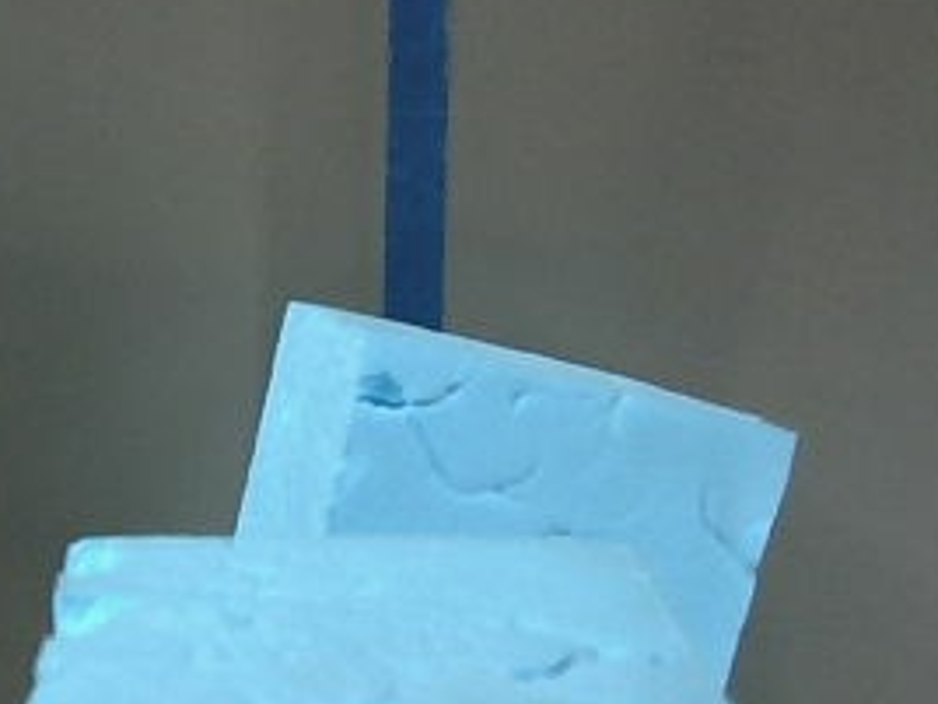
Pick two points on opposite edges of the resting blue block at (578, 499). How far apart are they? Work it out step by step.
Physical span ≈ 6.6 cm
Edge pixels: (267, 403), (762, 557)
Span in pixels = sqrt((762 - 267)^2 + (557 - 403)^2) = 518 px
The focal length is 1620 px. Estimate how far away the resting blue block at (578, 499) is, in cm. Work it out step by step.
Depth = focal length * physical span / span in pixels = 1620 * 6.6 / 518 = 20.6 cm
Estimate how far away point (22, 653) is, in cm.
26.4
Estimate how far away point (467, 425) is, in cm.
20.2
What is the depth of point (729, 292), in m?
0.268
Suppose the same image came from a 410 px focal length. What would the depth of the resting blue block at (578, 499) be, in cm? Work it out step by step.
Depth = focal length * physical span / span in pixels = 410 * 6.6 / 518 = 5.2 cm
